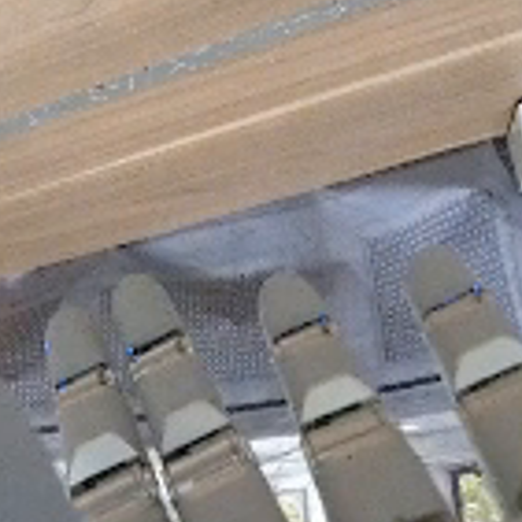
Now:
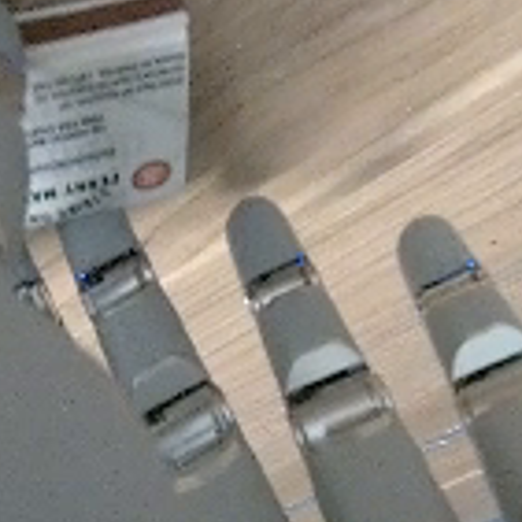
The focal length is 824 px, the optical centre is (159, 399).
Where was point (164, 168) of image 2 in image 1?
out of view
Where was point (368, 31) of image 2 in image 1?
out of view
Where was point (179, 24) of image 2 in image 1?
out of view
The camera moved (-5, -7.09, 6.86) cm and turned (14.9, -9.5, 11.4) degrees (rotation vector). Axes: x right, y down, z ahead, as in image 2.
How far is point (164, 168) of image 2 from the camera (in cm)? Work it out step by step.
Match in image 1: out of view, so can't triangulate
Depth ≈ 14.1 cm
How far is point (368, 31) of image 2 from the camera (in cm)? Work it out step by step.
Match in image 1: out of view, so can't triangulate
Depth ≈ 14.1 cm
